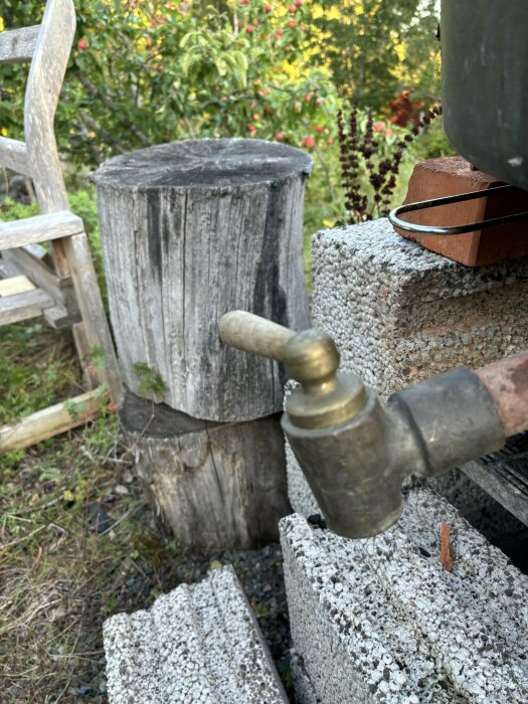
> Could you check which is nearer to the camera, the aerated concrete block at [191, 650] or the wooden plank at [94, 310]?
A: the wooden plank
B: the aerated concrete block
B
> Could you check which is nearer to the camera, the cut stump top at [204, 165] or point [252, 98]?
A: point [252, 98]
B: the cut stump top at [204, 165]
B
> Could you check which is nearer to the camera, point [277, 587] or point [451, 404]?
A: point [277, 587]
B: point [451, 404]
B
> Is point [234, 401] out past 3 metres from the camera?
A: No
B: Yes
A
> I'd like to know the distance between the cut stump top at [204, 165] and the wooden plank at [94, 310].
A: 0.43 metres
B: 0.90 metres
C: 0.21 metres
D: 1.88 metres
A
